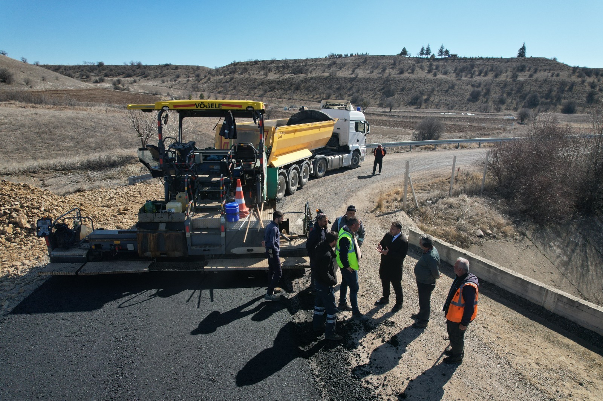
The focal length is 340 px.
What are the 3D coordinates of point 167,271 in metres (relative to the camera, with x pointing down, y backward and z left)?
(1.29, -6.17, 2.45)

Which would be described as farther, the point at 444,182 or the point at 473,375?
the point at 444,182

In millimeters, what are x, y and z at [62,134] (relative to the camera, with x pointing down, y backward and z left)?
(-4415, -22422, 15871)

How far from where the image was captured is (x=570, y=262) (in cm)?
980

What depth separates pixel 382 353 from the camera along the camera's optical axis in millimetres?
4641

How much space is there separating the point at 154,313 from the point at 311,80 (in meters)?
73.5

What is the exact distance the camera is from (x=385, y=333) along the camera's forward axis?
5.04 metres

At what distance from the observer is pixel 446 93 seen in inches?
2655

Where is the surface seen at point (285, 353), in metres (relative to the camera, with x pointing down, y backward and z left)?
(2.07, -4.57, 0.22)

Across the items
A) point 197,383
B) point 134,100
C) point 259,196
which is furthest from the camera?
point 134,100

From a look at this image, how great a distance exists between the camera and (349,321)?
210 inches

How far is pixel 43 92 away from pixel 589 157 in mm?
50620

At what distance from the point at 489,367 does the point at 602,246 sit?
9572mm

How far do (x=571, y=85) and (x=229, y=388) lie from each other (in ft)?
264

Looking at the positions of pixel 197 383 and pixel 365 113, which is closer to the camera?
pixel 197 383

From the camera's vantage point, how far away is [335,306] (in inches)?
188

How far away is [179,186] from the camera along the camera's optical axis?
24.1 ft

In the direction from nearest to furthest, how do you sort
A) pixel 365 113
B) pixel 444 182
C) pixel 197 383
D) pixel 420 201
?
1. pixel 197 383
2. pixel 420 201
3. pixel 444 182
4. pixel 365 113

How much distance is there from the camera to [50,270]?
597 centimetres

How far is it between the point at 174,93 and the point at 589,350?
58390mm

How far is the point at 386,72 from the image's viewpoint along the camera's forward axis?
7938 cm

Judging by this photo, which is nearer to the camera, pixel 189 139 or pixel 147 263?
pixel 147 263

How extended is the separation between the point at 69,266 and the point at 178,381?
3.53 m
